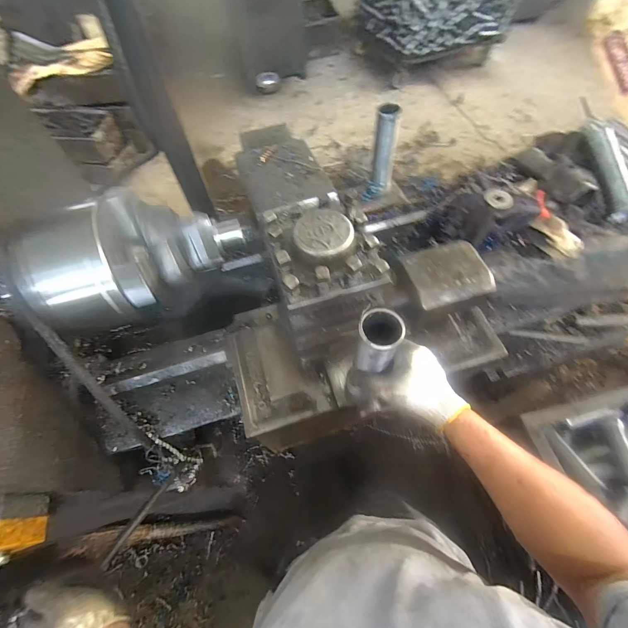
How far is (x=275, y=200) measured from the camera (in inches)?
28.30

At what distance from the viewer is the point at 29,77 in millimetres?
1844

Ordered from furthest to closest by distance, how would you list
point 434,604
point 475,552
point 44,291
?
point 475,552
point 44,291
point 434,604

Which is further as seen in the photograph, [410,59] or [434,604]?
[410,59]

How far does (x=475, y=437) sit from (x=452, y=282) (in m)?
0.265

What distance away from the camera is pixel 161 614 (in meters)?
1.053

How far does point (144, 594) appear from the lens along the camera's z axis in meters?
1.087

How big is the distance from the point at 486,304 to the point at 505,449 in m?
0.467

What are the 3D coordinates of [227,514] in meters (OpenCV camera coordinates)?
(-0.321, 0.745, 1.204)

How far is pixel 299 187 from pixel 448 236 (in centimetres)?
36.5

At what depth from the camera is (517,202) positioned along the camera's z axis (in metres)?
0.643

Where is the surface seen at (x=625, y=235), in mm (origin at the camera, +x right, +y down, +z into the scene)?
(670, -170, 691)

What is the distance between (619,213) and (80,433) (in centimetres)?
113.4

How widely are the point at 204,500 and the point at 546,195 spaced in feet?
4.571

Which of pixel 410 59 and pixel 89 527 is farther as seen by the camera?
pixel 410 59

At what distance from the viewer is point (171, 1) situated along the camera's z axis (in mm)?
2008

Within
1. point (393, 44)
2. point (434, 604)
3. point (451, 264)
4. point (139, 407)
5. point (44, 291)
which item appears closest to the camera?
point (434, 604)

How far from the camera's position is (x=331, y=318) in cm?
51.9

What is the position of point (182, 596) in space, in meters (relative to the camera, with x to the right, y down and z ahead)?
(-0.432, 0.929, 1.063)

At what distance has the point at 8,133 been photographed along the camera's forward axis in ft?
2.049

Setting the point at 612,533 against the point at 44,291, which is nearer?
the point at 612,533

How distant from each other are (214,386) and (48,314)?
0.996 ft

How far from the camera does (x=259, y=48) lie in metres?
2.287
